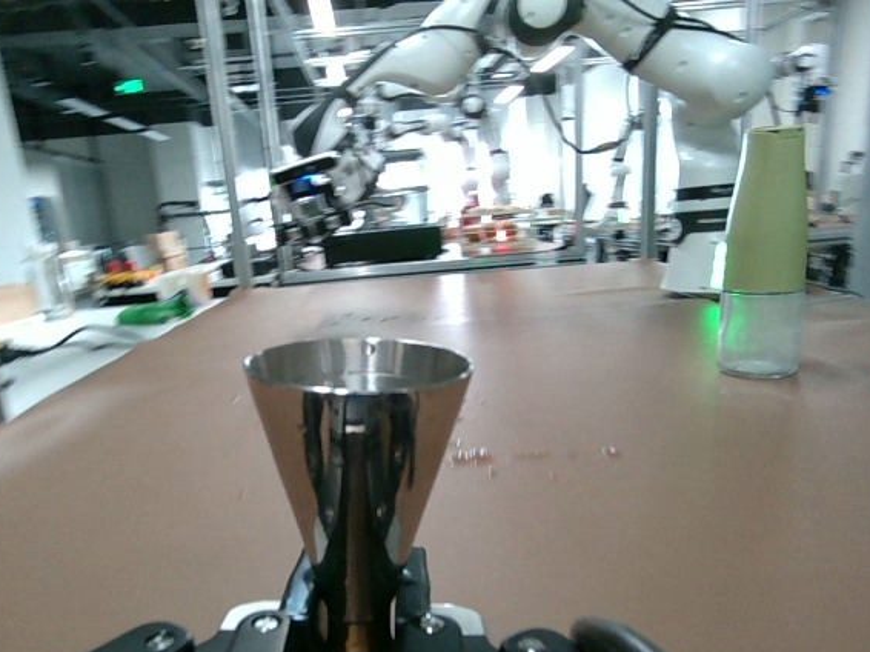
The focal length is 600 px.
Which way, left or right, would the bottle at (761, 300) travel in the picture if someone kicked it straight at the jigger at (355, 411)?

Left

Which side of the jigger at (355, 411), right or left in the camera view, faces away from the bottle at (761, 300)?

Left

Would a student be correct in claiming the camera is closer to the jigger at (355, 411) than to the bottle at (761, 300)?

Yes

